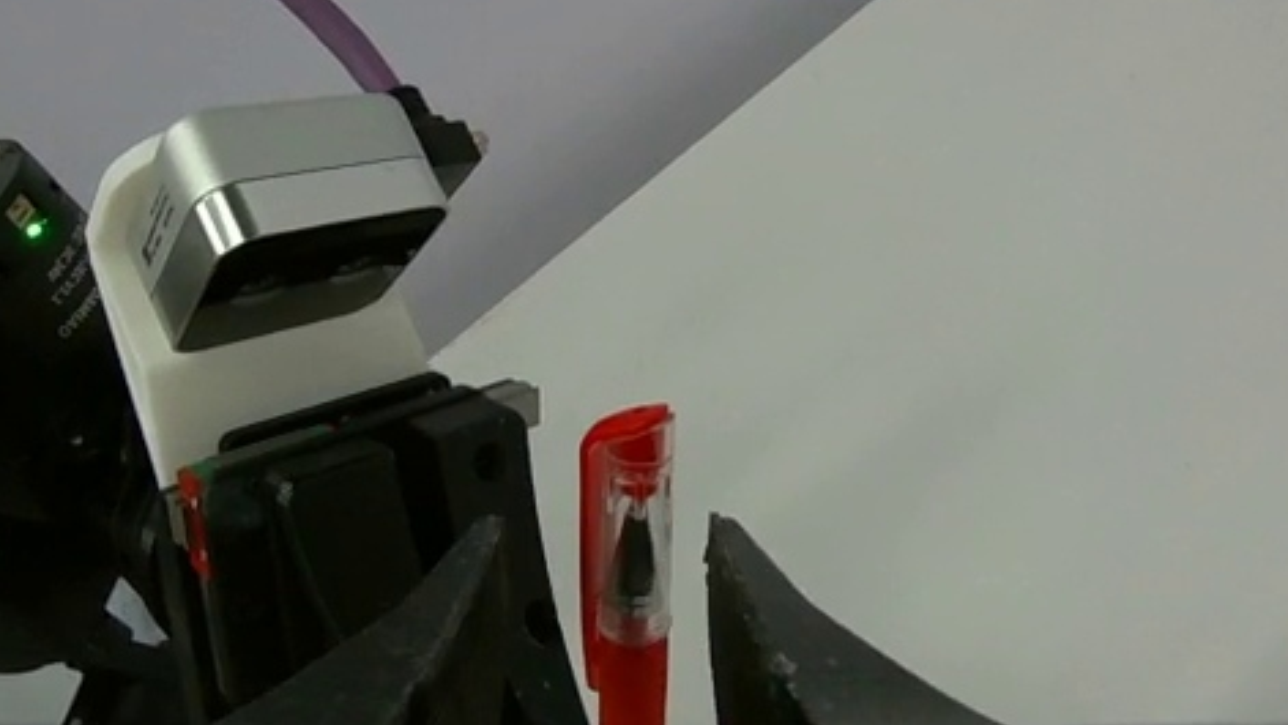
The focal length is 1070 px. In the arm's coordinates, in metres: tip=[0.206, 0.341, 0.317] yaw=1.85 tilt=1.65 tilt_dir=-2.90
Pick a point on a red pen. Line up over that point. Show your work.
Red pen: pixel (627, 450)
Spot straight below the gripper: (606, 551)
Offset right in the picture ≈ 0.009 m
Offset up in the picture ≈ 0.005 m
Picture right, in the arm's axes = (cos(yaw), sin(yaw)) = (cos(1.85), sin(1.85)) = (-0.276, 0.961)
Picture up, in the arm's axes = (-sin(yaw), cos(yaw)) = (-0.961, -0.276)
Move = offset right × picture right + offset up × picture up = 0.009 × (-0.276, 0.961) + 0.005 × (-0.961, -0.276) = (-0.007, 0.007) m
Goal = tip + move = (0.206, 0.341) + (-0.007, 0.007) = (0.199, 0.348) m
Distance to move = √((-0.007)² + 0.007²) = 0.010 m
Lined up already (within 0.02 m)? 0.010 < 0.02, so yes
